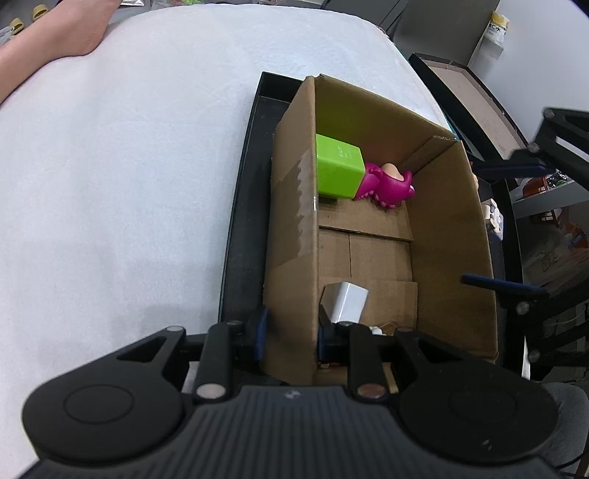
Which of the table at 110,184 and the open cardboard box at 290,206 is the camera farther from?

Ranking the table at 110,184 and the open cardboard box at 290,206 by depth, the farther comes out as the table.

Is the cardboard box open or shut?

Open at the top

I want to know how far the spot at 348,300 is from the camera. Answer in cm.

From the lens, the spot at 348,300 is about 18.7 cm away.

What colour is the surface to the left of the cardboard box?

The surface to the left of the box is white.

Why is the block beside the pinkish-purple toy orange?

The block beside the pinkish-purple toy is actually green, not orange.

Quick one: depth of the green block at 338,166, in cm?

The z-distance from the camera to the green block at 338,166 is 20.9 cm.

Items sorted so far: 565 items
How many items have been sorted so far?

565 items

